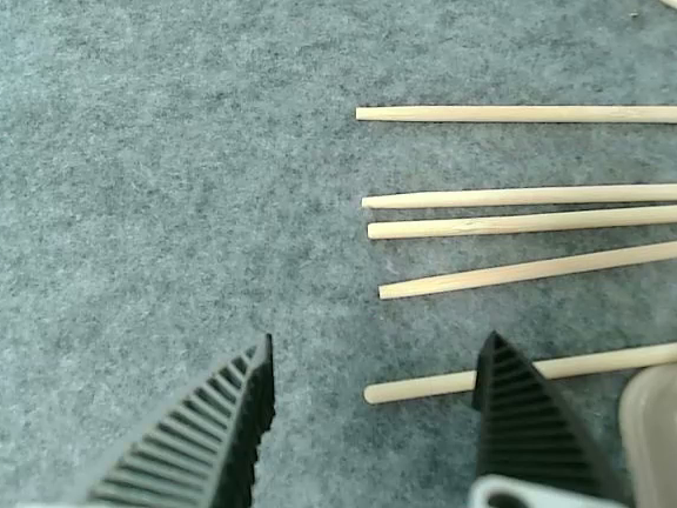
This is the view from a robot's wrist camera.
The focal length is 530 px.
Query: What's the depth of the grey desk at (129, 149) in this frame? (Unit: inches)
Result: around 6.7 inches
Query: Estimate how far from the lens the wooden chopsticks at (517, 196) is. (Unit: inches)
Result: around 6.5 inches
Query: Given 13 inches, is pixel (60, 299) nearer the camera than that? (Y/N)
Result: Y
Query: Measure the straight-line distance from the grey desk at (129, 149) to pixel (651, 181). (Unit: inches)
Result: around 6.4 inches
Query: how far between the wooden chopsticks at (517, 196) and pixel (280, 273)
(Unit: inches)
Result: around 3.0 inches
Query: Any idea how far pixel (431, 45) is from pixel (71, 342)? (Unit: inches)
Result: around 5.7 inches
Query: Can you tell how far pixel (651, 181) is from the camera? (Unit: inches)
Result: around 6.7 inches
